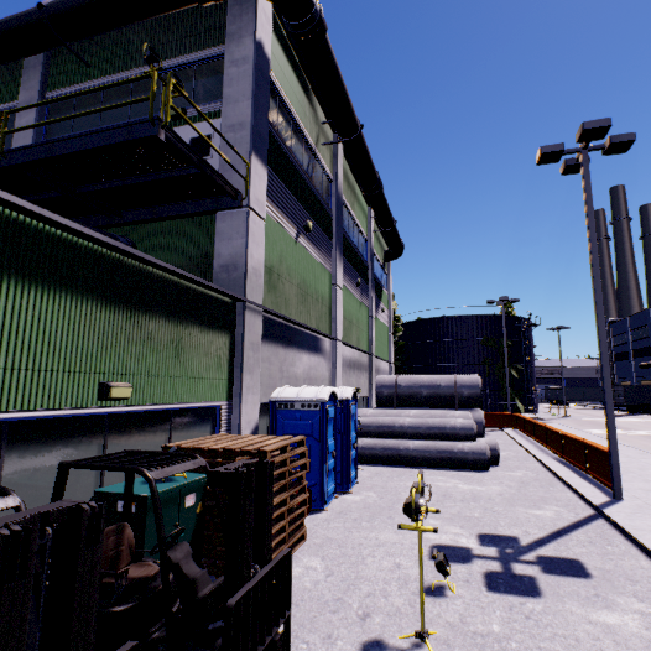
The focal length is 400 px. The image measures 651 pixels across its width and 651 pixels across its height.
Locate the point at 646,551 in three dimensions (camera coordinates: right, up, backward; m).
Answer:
(5.76, -4.05, -6.88)

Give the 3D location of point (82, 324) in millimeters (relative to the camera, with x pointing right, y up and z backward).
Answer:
(-3520, 2, -5869)

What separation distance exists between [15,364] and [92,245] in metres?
2.04

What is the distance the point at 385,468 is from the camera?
1471cm

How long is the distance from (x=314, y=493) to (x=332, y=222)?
40.8 feet

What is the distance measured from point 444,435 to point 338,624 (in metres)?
11.3

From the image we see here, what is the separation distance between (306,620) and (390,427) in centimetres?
1134

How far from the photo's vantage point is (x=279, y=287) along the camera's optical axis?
40.8 feet

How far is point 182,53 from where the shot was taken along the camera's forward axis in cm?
1219

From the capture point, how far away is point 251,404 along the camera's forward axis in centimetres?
1004

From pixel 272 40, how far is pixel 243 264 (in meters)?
8.03

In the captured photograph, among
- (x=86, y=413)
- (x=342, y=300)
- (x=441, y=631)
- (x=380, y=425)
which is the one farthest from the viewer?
(x=342, y=300)

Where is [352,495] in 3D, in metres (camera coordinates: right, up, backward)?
(0.76, -4.74, -10.94)

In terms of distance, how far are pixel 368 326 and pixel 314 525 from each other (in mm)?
17357

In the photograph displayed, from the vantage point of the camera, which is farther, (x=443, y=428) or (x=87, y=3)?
(x=443, y=428)

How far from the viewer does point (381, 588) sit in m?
5.81

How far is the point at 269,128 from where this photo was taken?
40.1ft

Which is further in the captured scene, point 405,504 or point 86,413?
point 86,413

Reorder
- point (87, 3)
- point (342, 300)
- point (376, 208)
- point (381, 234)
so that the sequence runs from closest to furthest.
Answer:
point (87, 3)
point (342, 300)
point (376, 208)
point (381, 234)

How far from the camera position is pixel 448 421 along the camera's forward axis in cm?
1551

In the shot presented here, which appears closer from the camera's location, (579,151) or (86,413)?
(86,413)

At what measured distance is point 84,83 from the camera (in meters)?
13.3

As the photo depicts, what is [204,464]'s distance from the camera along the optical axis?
13.9ft
